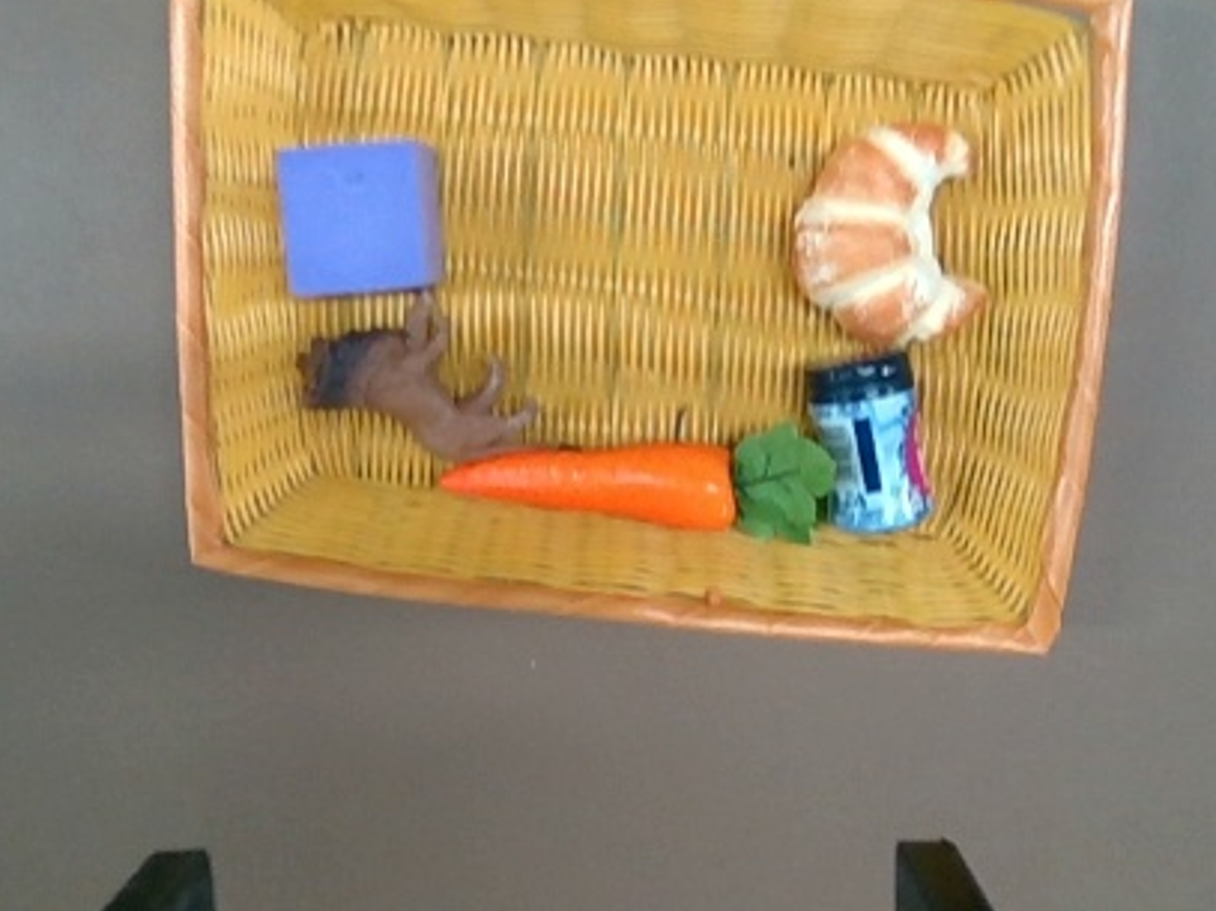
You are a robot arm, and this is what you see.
After a 180-degree roll of the camera about its lens axis, is the orange carrot pictured to the right or left of the blue-purple foam block at (354, 198)?
left
Scanning this photo from bottom to top, which do you reach first, the orange carrot or the blue-purple foam block at (354, 198)?
the orange carrot
If this picture were rotated 90 degrees counterclockwise, which of the blue-purple foam block at (354, 198) or the orange carrot would be further left?
the blue-purple foam block
To avoid crossing, the arm entering from the image's left edge should take which object, the blue-purple foam block at (354, 198) or the orange carrot?
the blue-purple foam block
Which should you avoid if you want the larger object, the yellow wicker basket at (634, 106) or the blue-purple foam block at (354, 198)?
the blue-purple foam block
